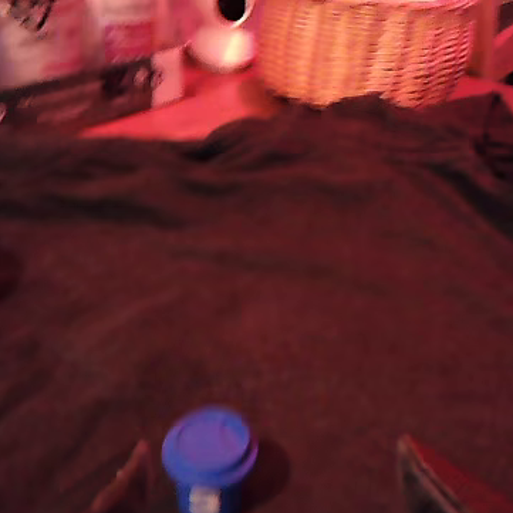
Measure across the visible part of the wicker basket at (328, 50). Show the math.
Real size ≈ 21.5 cm
Opposite edges: (259, 39), (472, 39)
Size in the image = 472 - 259 = 213 px
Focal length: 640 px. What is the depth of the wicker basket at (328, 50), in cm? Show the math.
Depth = focal length * real size / size in the image = 640 * 21.5 / 213 = 64.6 cm
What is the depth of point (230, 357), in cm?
34.6
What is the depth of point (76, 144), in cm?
49.4
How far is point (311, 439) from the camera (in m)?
0.30
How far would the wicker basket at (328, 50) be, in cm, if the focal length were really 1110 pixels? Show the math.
Depth = focal length * real size / size in the image = 1110 * 21.5 / 213 = 112.0 cm
